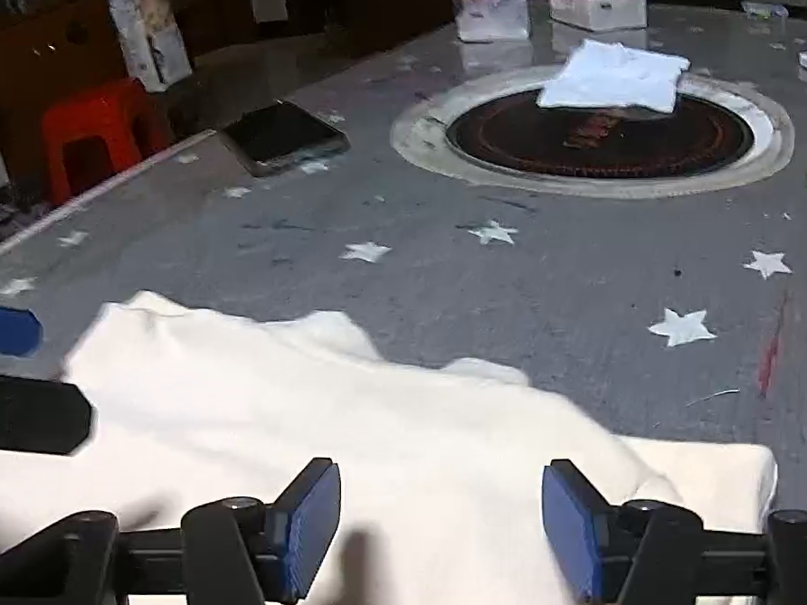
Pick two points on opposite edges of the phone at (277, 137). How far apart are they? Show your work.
Physical span: about 7.8 cm
Edges: (234, 151), (326, 122)
Span in the image = sqrt((326 - 234)^2 + (151 - 122)^2) = 96 px
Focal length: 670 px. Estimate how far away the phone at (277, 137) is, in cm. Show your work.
Depth = focal length * physical span / span in the image = 670 * 7.8 / 96 = 54.4 cm
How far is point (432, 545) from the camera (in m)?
0.167
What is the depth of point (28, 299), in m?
0.360
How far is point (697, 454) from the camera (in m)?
0.182
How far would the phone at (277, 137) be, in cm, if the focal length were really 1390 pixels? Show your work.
Depth = focal length * physical span / span in the image = 1390 * 7.8 / 96 = 112.9 cm
